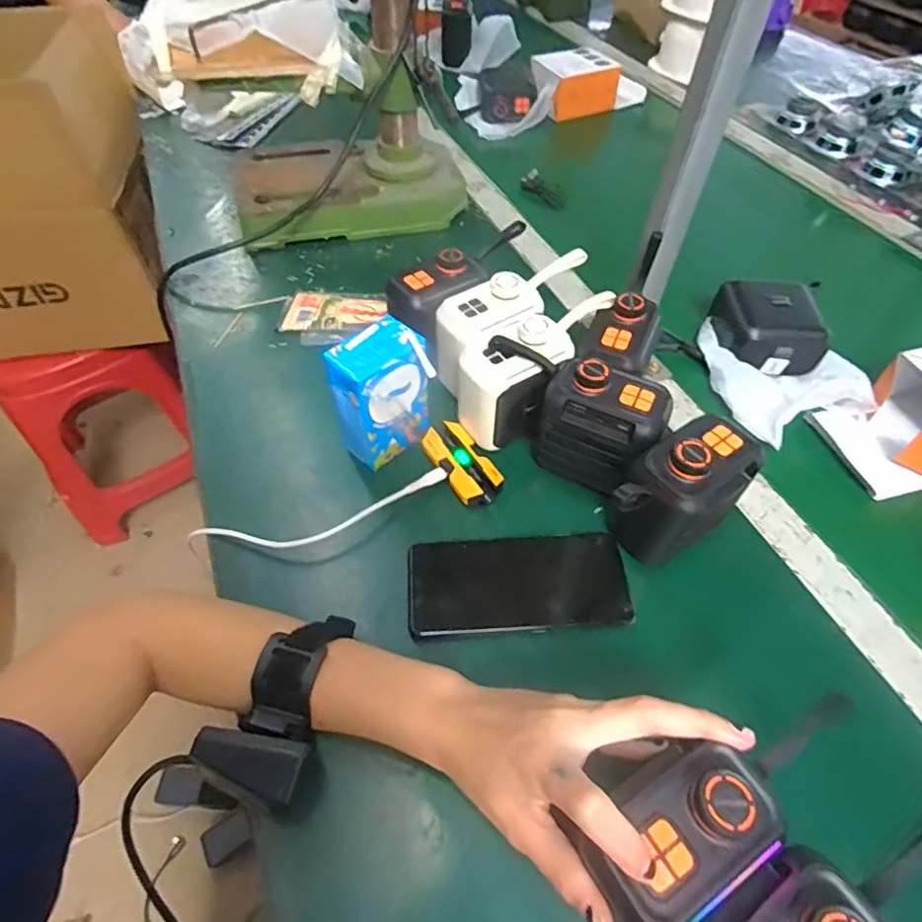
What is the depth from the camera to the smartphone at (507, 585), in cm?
39.3
